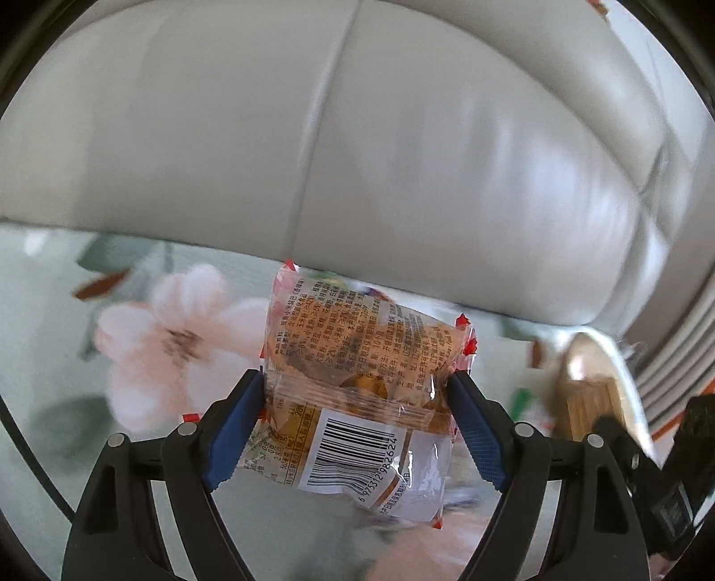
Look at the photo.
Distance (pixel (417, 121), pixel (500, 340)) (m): 0.31
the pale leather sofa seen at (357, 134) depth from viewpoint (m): 0.20
